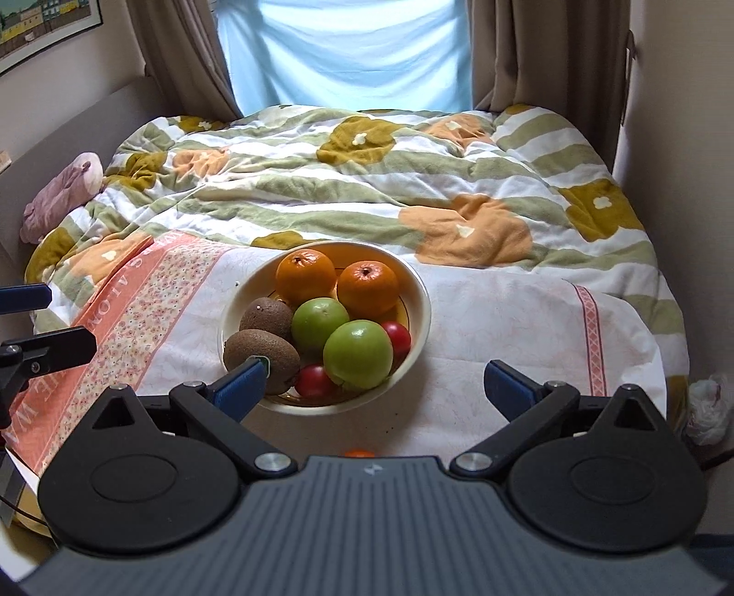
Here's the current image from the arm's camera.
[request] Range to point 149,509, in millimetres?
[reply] 37 mm
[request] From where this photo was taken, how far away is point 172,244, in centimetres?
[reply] 48.9 cm
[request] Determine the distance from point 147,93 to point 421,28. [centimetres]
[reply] 132.3 cm
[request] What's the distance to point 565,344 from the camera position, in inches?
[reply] 11.4 in
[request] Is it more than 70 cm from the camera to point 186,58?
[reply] Yes
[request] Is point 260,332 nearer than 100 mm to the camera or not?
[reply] No
